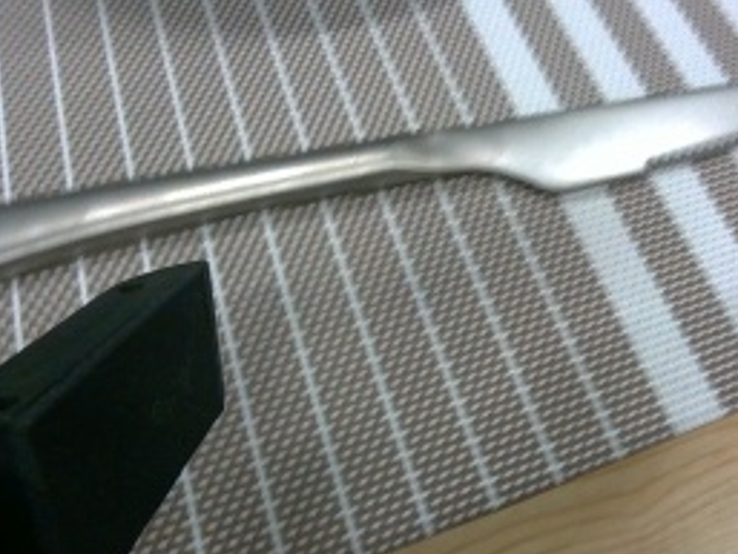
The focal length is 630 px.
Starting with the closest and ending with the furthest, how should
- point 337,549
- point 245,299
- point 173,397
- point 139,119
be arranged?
point 173,397 < point 337,549 < point 245,299 < point 139,119

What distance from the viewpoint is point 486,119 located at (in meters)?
0.15

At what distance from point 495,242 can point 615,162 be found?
0.112ft

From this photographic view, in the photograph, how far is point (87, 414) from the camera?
67 mm

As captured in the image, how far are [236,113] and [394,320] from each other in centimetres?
6.4

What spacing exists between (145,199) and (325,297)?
0.04 meters

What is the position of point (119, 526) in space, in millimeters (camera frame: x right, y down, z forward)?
(-26, 27, 71)

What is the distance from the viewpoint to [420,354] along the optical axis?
0.408ft

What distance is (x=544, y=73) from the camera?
0.497 ft

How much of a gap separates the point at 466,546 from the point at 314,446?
1.30 inches

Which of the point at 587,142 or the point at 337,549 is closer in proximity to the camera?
the point at 337,549

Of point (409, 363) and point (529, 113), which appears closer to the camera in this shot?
point (409, 363)

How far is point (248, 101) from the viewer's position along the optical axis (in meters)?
0.15

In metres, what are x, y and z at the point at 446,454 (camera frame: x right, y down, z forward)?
(0.015, 0.033, 0.116)

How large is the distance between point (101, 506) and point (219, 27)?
0.423ft

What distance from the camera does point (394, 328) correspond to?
0.13 meters

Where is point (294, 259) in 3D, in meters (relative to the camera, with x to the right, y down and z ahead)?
(-0.015, -0.004, 0.135)

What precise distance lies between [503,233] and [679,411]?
0.168 ft

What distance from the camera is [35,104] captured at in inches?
6.17

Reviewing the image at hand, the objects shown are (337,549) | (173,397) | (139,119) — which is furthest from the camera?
(139,119)

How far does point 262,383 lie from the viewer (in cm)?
12.5

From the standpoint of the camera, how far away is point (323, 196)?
139 millimetres

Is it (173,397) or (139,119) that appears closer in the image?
(173,397)
